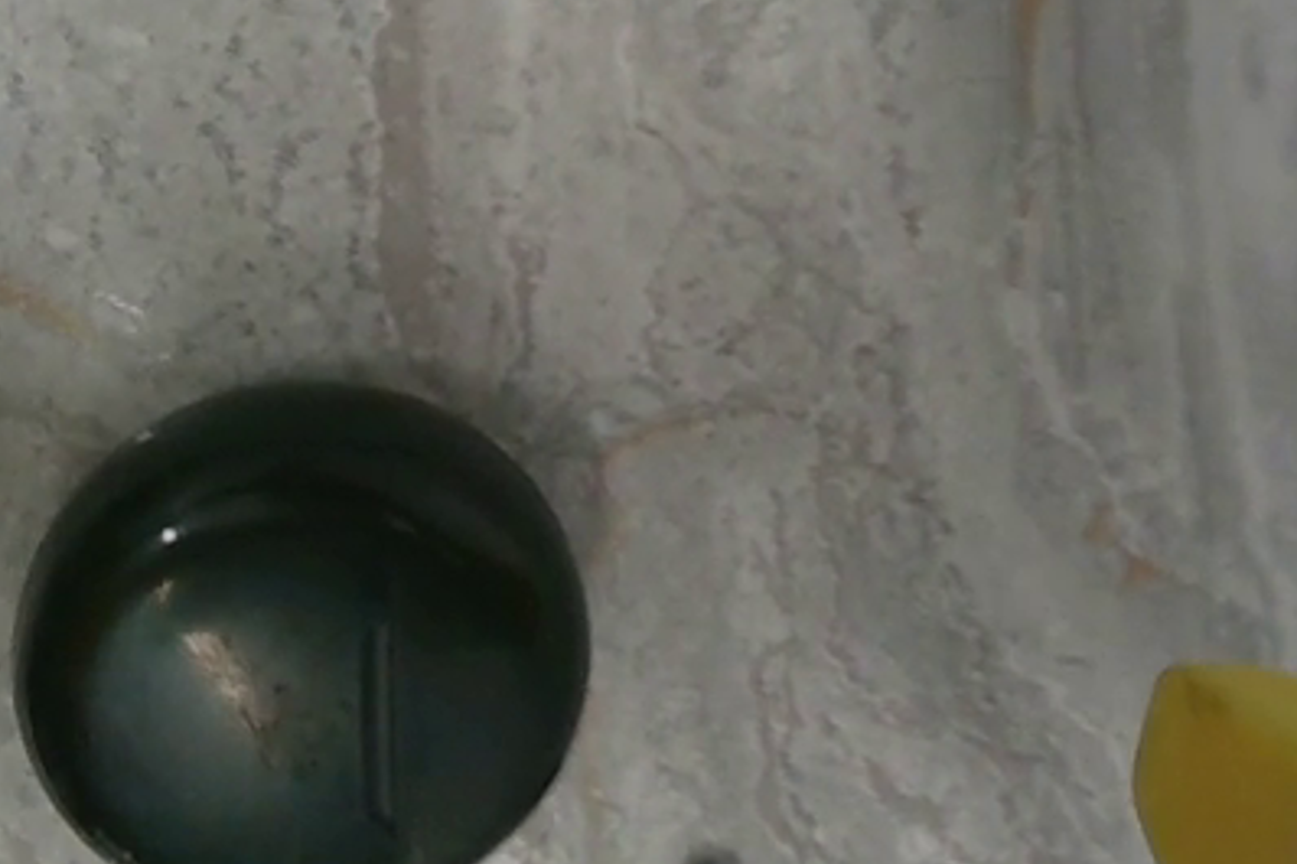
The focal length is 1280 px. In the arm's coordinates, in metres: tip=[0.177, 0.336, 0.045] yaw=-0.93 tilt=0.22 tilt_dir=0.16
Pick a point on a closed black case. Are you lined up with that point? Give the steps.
Closed black case: pixel (298, 647)
Spot straight below the gripper: (499, 628)
Gap right in the picture ≈ -0.017 m
Gap up in the picture ≈ 0.000 m
Picture right, in the arm's axes = (cos(yaw), sin(yaw)) = (cos(-0.93), sin(-0.93)) = (0.598, -0.802)
Picture up, in the arm's axes = (-sin(yaw), cos(yaw)) = (0.802, 0.598)
Move = gap right · picture right + gap up · picture up = -0.017 · (0.598, -0.802) + 0.000 · (0.802, 0.598) = (-0.010, 0.014) m
Target = tip + move = (0.177, 0.336) + (-0.010, 0.014) = (0.167, 0.350) m
Length of the move = √((-0.010)² + 0.014²) = 0.017 m
Lined up (within 0.02 m)? 0.017 < 0.02, so yes
